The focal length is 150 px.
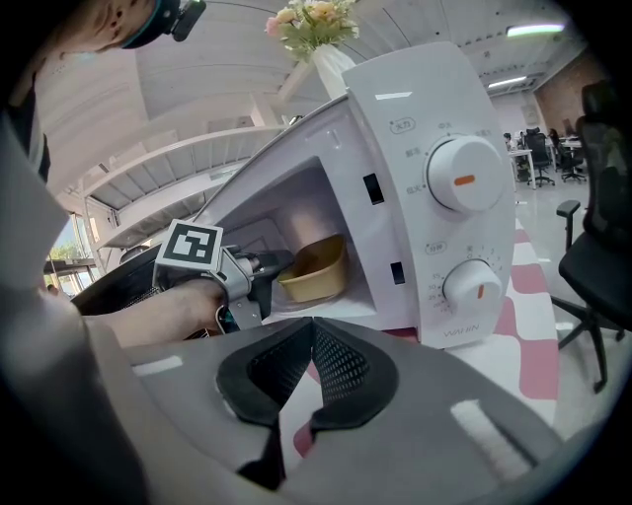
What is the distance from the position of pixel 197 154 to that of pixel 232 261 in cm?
157.0

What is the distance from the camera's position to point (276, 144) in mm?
116

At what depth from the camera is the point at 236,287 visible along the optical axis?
148 millimetres

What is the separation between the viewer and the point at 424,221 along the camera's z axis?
0.249ft

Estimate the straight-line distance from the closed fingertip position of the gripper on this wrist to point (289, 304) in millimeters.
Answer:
156

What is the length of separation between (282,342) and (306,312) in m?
0.153

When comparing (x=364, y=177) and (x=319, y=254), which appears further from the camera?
(x=319, y=254)

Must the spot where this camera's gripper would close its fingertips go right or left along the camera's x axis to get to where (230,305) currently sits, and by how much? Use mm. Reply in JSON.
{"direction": "left", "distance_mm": 86}

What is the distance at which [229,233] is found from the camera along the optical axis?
1.044ft

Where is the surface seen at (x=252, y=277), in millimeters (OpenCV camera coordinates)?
(-83, 40, 186)

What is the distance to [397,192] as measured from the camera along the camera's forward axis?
0.076m

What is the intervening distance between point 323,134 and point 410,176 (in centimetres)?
7.4

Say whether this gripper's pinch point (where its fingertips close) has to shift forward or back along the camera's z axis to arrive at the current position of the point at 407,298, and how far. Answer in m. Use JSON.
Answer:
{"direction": "forward", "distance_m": 0.024}

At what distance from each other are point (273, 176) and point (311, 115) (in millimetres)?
63

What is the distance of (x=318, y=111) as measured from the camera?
0.303 feet

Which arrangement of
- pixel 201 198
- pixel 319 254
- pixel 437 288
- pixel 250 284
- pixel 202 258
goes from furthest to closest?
pixel 201 198, pixel 319 254, pixel 250 284, pixel 202 258, pixel 437 288

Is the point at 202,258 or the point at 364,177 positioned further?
the point at 202,258

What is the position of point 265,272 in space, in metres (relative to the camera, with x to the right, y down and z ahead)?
(-0.070, 0.035, 0.199)

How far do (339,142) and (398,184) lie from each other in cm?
5.9

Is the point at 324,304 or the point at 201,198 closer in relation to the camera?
the point at 324,304

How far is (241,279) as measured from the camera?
154mm

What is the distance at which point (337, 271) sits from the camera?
0.661ft

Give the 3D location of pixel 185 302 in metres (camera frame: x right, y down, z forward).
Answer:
(-0.137, 0.058, 0.122)

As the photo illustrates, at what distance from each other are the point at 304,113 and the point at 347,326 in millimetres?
3307

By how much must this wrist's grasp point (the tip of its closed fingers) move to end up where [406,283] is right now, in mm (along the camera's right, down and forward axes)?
(92, -19, 19)

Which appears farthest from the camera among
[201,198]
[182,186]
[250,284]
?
[182,186]

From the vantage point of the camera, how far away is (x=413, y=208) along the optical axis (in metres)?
0.076
